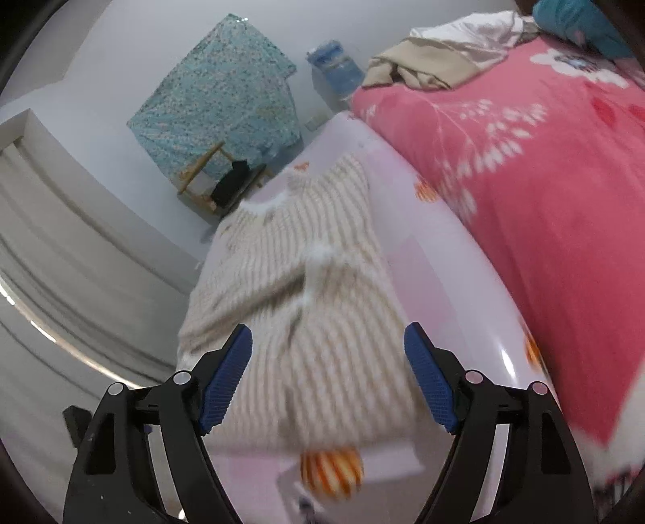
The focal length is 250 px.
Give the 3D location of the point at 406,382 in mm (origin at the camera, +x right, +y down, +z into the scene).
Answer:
(53, 81, 153)

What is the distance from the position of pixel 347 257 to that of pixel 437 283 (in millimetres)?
92

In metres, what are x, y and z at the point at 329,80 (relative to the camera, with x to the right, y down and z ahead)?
(-0.001, -1.245, 1.329)

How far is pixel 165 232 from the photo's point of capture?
1454 millimetres

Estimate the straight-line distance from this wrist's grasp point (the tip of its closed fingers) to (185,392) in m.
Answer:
0.082

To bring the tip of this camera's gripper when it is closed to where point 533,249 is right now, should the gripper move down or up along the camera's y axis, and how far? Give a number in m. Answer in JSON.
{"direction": "up", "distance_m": 0.048}

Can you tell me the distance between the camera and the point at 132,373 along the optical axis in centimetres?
95.2

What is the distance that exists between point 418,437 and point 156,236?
1833 millimetres

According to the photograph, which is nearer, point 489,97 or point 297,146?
point 489,97

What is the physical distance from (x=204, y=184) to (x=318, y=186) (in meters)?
1.629

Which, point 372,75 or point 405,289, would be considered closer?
point 405,289

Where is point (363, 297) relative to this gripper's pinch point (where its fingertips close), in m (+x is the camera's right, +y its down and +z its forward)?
(0.029, -0.008, 0.087)

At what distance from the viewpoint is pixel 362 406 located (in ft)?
0.524

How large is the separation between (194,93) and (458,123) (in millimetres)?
1907

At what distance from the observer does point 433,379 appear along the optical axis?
7.9cm

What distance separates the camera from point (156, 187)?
5.025ft

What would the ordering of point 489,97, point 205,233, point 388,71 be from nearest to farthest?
1. point 489,97
2. point 388,71
3. point 205,233

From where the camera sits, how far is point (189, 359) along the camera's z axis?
0.356 metres

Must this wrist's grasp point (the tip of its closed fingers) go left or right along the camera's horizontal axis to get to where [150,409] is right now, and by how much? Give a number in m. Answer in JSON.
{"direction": "left", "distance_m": 0.060}

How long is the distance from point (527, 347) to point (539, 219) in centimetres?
9.1

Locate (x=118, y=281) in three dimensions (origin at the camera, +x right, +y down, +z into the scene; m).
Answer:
(-1.321, 0.100, 1.128)

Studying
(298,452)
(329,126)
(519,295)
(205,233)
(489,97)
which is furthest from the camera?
(205,233)

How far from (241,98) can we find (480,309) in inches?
75.69

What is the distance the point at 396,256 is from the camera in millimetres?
232

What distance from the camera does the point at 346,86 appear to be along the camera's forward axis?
132.5 centimetres

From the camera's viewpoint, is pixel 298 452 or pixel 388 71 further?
pixel 388 71

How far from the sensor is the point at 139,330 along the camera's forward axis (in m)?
1.111
